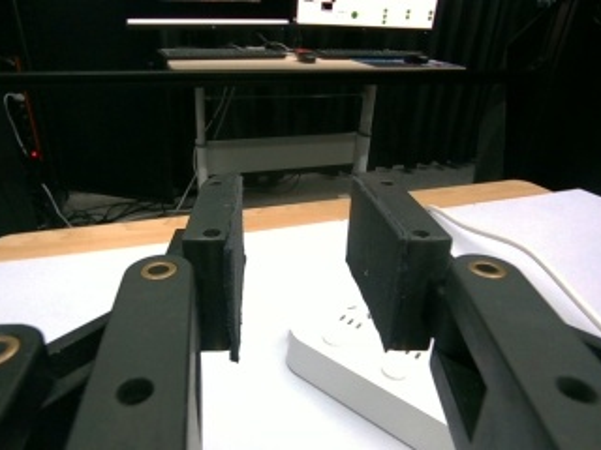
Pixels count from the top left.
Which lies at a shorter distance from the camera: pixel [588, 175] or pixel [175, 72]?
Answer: Closer: pixel [175, 72]
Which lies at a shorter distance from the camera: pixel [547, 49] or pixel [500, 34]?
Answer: Closer: pixel [547, 49]
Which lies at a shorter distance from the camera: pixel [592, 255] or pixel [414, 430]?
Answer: Closer: pixel [414, 430]
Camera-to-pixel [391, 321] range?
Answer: 88 millimeters, roughly.
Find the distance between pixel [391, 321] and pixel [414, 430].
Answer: approx 180 millimeters
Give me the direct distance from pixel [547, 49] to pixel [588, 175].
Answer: The distance is about 420 millimeters.
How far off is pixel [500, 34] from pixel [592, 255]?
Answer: Straight line: 2478 millimeters.
